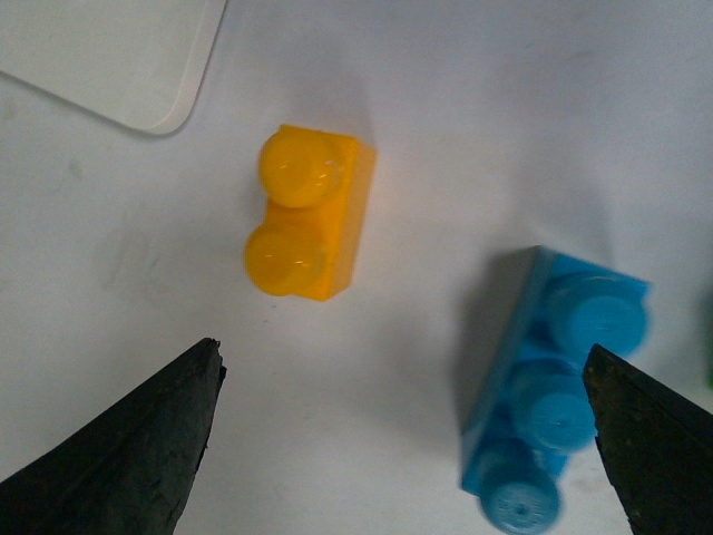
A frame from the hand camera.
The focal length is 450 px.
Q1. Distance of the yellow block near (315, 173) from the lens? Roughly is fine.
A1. roughly 16 centimeters

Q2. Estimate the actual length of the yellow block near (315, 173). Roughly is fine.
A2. roughly 6 centimeters

